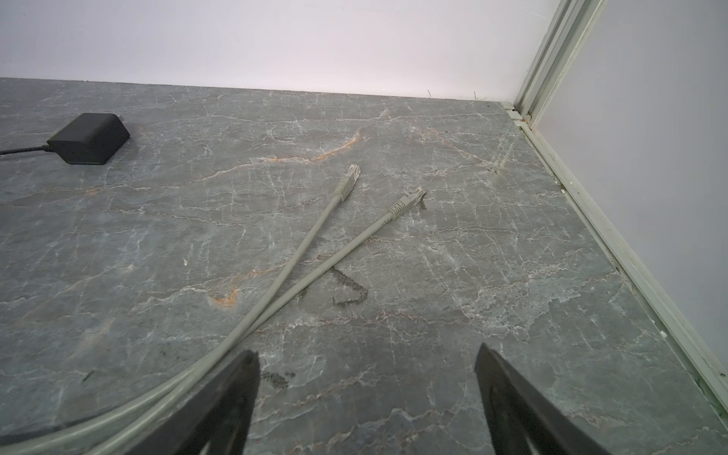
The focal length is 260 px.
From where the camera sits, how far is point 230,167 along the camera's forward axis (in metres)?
0.264

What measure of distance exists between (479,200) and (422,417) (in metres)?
0.183

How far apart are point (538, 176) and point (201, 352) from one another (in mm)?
338

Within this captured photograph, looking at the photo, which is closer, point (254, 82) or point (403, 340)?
point (403, 340)

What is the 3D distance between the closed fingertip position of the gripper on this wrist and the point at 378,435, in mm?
73

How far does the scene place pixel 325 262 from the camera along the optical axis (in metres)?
0.200

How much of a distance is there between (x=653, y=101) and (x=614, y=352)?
0.248 metres

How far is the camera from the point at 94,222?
0.213 m

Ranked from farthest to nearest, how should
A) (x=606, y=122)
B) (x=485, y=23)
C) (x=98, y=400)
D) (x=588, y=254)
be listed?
(x=485, y=23), (x=606, y=122), (x=588, y=254), (x=98, y=400)

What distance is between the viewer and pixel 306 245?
208 millimetres

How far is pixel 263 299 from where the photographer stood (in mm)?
178

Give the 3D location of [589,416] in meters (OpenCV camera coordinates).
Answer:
(0.128, 0.108, 0.148)

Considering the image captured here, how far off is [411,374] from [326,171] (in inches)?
7.45

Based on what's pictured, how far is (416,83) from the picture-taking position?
0.403 m

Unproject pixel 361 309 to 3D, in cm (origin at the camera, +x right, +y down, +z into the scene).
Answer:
(-0.4, 6.0, 18.0)

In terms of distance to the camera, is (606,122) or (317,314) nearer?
(317,314)

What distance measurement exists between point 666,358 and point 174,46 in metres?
0.598

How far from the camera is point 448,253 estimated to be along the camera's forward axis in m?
0.212

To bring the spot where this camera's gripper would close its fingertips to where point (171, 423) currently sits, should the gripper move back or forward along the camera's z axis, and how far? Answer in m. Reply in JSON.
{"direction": "back", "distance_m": 0.029}

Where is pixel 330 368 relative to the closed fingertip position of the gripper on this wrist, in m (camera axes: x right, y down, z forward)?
(-0.022, 0.035, 0.061)

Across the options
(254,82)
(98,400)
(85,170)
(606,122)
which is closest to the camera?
(98,400)

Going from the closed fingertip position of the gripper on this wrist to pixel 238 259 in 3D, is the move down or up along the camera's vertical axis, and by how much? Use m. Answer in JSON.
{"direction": "up", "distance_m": 0.021}

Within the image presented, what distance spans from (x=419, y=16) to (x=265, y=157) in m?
0.275

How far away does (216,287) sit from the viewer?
0.183 metres

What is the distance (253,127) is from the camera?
0.312 meters

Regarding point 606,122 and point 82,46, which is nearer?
point 606,122

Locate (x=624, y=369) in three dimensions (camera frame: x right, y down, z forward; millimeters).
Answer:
(166, 92, 164)
